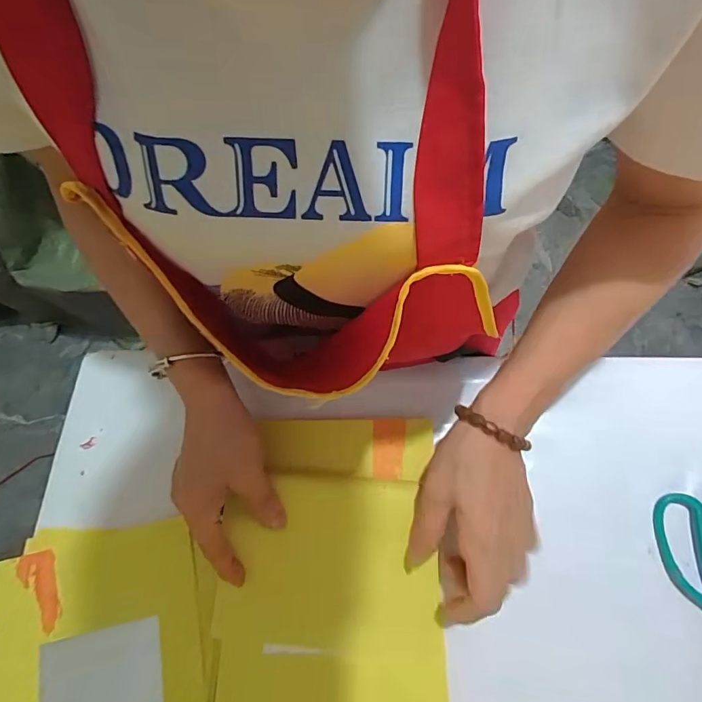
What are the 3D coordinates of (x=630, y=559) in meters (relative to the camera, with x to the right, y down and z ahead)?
(0.229, 0.166, 0.376)

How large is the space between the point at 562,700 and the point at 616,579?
104 millimetres

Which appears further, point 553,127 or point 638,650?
point 638,650

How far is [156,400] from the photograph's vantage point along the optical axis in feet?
1.40

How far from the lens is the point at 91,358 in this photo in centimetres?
43.9

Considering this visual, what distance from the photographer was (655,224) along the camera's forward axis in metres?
0.26

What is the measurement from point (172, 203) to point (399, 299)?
0.10 meters

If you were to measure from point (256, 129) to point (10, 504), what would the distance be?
154.7 centimetres

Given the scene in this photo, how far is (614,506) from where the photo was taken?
1.279ft

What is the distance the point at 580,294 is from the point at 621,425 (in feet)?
0.59

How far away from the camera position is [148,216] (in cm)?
17.8

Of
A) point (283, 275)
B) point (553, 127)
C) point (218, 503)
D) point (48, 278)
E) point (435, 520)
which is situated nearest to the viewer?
point (553, 127)

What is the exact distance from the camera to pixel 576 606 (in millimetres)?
400

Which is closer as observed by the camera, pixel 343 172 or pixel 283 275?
pixel 343 172

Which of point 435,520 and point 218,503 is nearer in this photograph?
point 435,520

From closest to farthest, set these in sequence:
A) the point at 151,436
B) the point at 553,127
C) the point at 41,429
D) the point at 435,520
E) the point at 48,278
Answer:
the point at 553,127 → the point at 435,520 → the point at 151,436 → the point at 48,278 → the point at 41,429

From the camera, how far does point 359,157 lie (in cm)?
15.8

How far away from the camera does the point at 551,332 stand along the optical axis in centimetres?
29.0

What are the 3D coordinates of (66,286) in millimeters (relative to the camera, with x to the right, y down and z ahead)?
(-665, -161, 1090)

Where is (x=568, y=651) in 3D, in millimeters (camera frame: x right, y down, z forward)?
(182, 245, 394)

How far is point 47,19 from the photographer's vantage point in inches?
5.48

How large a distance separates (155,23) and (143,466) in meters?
0.36

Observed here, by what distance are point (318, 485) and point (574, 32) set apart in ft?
1.03
